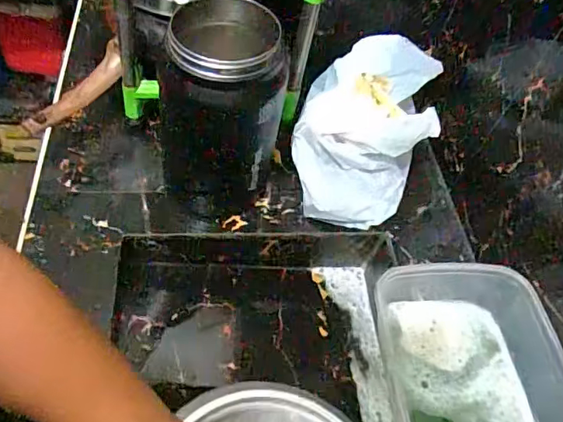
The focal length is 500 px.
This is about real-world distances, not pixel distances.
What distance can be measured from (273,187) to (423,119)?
21.1cm

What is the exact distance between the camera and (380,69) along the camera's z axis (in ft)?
2.03

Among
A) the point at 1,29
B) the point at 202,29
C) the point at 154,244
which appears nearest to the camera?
the point at 202,29

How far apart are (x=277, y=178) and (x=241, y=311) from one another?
18.9cm

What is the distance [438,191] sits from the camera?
70.8 cm

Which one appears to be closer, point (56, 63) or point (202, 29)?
point (202, 29)

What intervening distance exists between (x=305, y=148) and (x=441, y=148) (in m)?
0.19

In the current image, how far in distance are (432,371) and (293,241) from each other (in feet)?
0.72

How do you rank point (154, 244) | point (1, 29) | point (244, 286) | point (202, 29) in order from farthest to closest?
point (1, 29), point (244, 286), point (154, 244), point (202, 29)

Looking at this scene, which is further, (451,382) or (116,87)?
(116,87)

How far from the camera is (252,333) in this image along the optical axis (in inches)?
26.67

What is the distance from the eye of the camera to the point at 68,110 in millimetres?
589

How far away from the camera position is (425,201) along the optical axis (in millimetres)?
718

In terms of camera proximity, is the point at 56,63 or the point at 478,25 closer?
the point at 478,25

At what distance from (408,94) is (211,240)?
0.32 metres

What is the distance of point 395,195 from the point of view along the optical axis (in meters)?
0.66

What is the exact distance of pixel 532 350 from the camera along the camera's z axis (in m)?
0.56

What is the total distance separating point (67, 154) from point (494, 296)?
56.0cm

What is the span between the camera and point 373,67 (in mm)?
613

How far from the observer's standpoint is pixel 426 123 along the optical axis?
23.63 inches

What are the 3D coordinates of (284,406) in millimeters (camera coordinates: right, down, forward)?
(2, 192, 513)

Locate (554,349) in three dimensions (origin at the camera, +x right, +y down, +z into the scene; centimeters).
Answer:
(27.7, 13.9, 54.7)

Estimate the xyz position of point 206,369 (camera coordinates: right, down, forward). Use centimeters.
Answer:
(-9.6, 19.9, 63.9)
